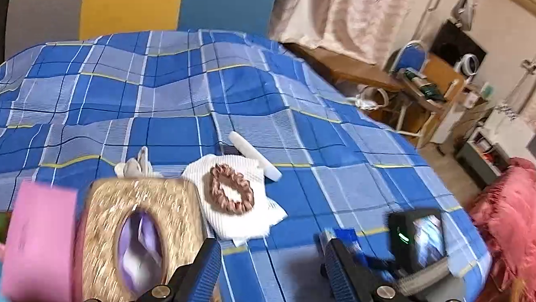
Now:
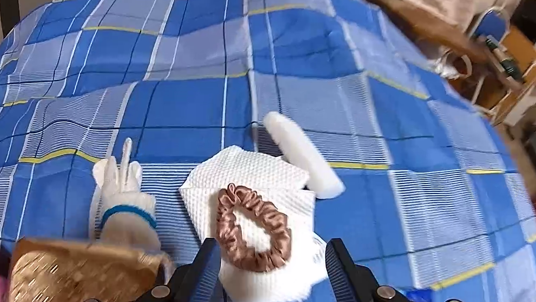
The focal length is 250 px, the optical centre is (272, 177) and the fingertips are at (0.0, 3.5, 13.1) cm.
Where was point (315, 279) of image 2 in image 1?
[271, 222]
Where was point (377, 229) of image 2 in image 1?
[307, 199]
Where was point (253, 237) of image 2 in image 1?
[231, 194]
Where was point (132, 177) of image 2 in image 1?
[150, 169]
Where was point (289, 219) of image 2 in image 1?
[251, 183]
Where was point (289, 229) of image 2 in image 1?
[252, 188]
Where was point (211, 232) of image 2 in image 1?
[205, 196]
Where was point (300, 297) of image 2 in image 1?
[264, 234]
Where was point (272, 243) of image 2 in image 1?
[243, 197]
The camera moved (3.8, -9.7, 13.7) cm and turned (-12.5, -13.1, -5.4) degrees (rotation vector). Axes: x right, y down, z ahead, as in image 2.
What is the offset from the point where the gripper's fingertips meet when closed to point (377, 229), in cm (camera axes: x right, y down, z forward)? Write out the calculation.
Match in image 1: (307, 199)
Lens distortion: small
Corrected for the turn = (307, 199) rotated by (12.5, 13.1, 5.4) degrees = (369, 150)
Parallax in y = 150 - 229 = -79 px
Pixels from centre = 150 - 177 = -27 px
Depth = (focal length * move down - pixels from centre * move ahead) / parallax = (250 * (-9.7) - (-27) * 13.7) / (-79) = (-2425 - (-369.9)) / (-79) = -2055.1 / (-79) = 26.0 cm
Right of the camera: about 11.7 cm
Down from the camera: about 5.8 cm
From the fingertips = (right, down, depth) - fingertips = (11.7, 5.8, 26.0) - (0.0, 3.5, 13.1) = (11.7, 2.3, 12.9) cm
Between the fingers? no
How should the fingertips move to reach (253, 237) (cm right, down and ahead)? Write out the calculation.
Match in image 1: (231, 194)
Lens distortion: small
Corrected for the turn = (231, 194) rotated by (12.5, 13.1, 5.4) degrees = (290, 138)
Parallax in y = 138 - 237 = -99 px
Pixels from centre = 138 - 177 = -39 px
Depth = (focal length * move down - pixels from centre * move ahead) / parallax = (250 * (-9.7) - (-39) * 13.7) / (-99) = (-2425 - (-534.3)) / (-99) = -1890.7 / (-99) = 19.1 cm
Right of the camera = (x - centre x) * depth / focal length = (253 - 272) * 19.1 / 250 = -1.5 cm
Down from the camera = (y - centre y) * depth / focal length = (237 - 177) * 19.1 / 250 = 4.6 cm
From the fingertips = (right, down, depth) - fingertips = (-1.5, 4.6, 19.1) - (0.0, 3.5, 13.1) = (-1.5, 1.1, 6.0) cm
Between the fingers? no
